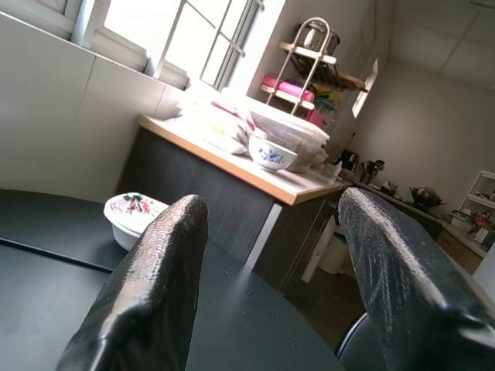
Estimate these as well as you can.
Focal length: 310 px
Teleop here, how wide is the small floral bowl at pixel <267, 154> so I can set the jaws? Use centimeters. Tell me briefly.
6.4 cm
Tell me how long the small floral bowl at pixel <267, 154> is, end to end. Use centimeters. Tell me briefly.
It's about 10.6 cm long.
